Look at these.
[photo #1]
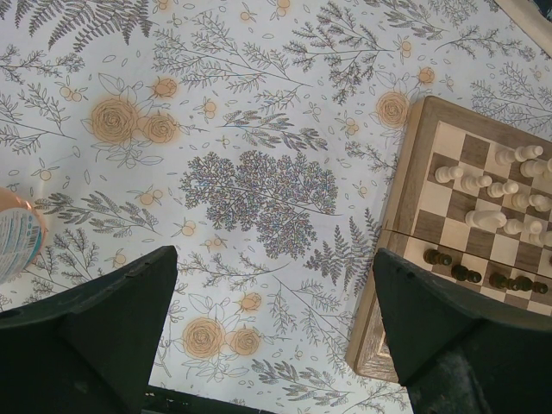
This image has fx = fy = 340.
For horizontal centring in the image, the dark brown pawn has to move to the left.
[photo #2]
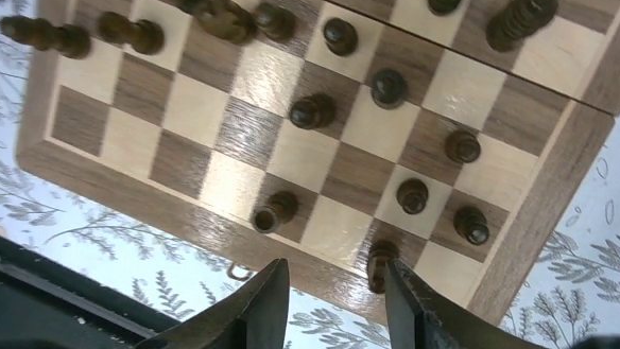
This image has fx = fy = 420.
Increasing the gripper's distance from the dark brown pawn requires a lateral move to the right.
